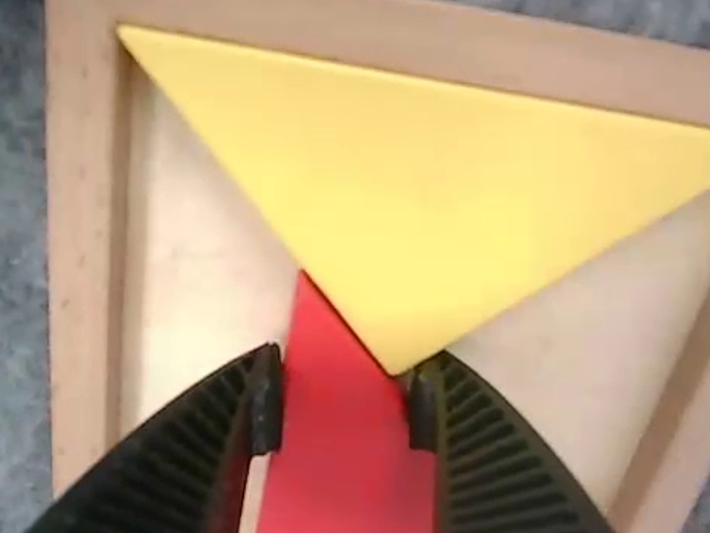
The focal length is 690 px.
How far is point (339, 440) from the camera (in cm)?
12.5
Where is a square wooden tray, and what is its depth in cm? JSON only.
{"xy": [632, 362], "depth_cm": 12.9}
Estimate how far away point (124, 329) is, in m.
0.129
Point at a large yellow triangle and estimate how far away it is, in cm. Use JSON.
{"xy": [429, 199], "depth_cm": 11.0}
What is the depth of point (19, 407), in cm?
13.5
